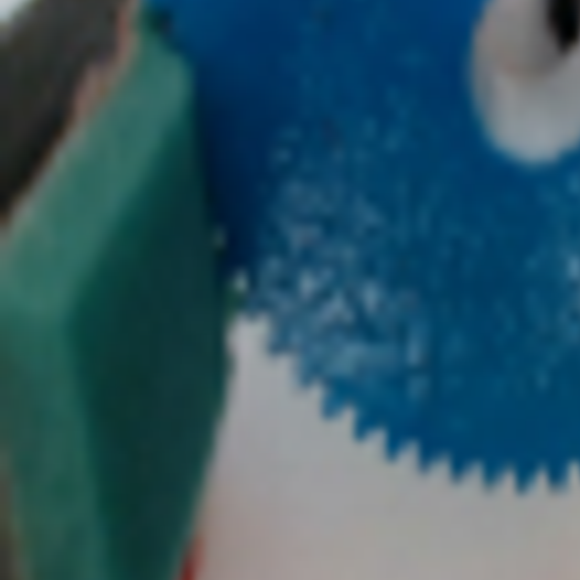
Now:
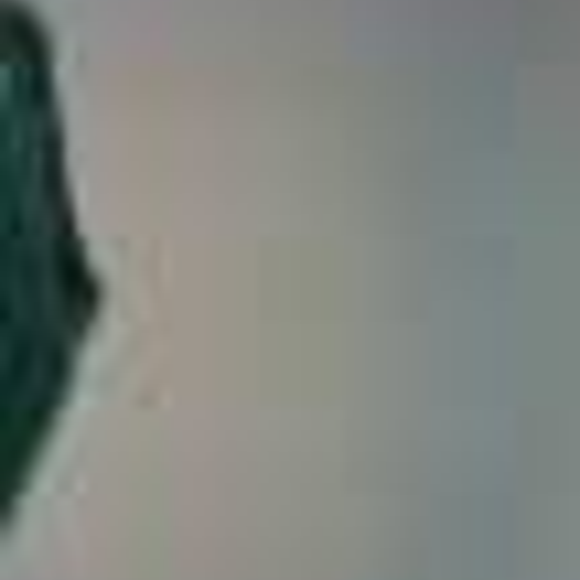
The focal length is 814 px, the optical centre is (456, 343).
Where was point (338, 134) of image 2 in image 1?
out of view
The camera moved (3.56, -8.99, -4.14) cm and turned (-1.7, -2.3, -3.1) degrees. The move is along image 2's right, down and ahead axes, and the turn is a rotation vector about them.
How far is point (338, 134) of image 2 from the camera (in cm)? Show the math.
In image 1: out of view, so can't triangulate
Depth ≈ 28.1 cm
